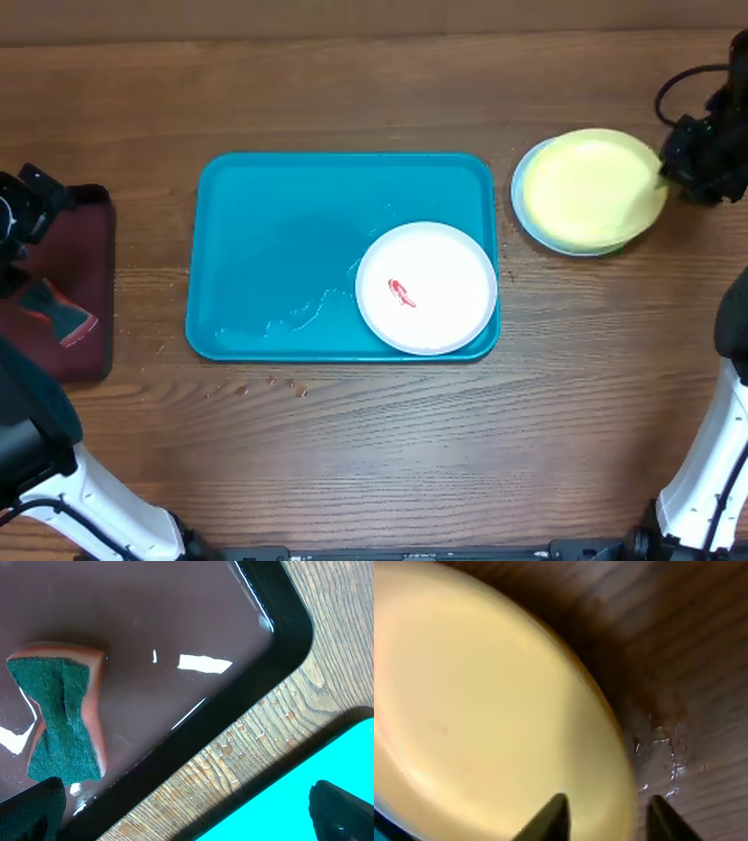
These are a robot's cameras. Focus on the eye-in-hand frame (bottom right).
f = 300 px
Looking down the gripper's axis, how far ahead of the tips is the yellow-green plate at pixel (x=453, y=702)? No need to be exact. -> 3 in.
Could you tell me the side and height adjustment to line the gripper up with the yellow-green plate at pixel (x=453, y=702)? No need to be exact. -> 3 in left, 0 in up.
